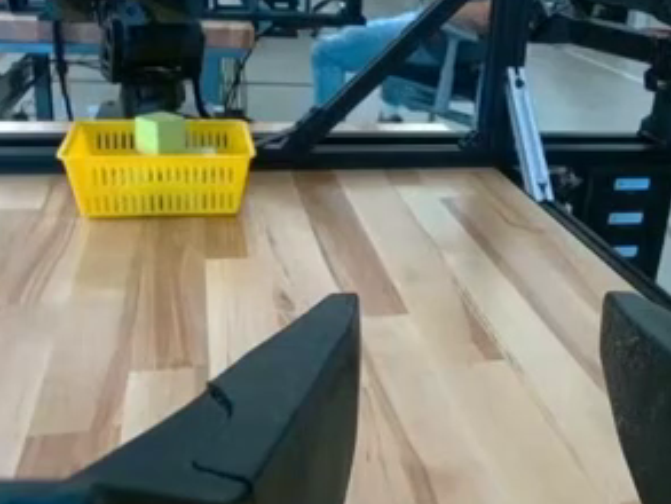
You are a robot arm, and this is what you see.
**Question:** does the spot at pixel (147, 67) sit closer to the lens than the spot at pixel (649, 450) does
**Answer:** No.

**Question:** How far do you reckon the spot at pixel (101, 441) is from the spot at pixel (147, 67)?
**Answer:** 39.0 centimetres.

**Question:** Which lies at the greater depth: the spot at pixel (101, 441) or the spot at pixel (456, 216)?
**Answer:** The spot at pixel (456, 216).

**Question:** Which one is farther, camera-wise: the spot at pixel (207, 418) or the spot at pixel (596, 253)?
**Answer:** The spot at pixel (596, 253).

**Question:** In this picture, how far from the camera is the spot at pixel (218, 140)?
**Answer:** 68.8 centimetres.

**Question:** what's the real distance the spot at pixel (456, 216) to the spot at pixel (596, 253)
**Answer:** 13.2 centimetres.

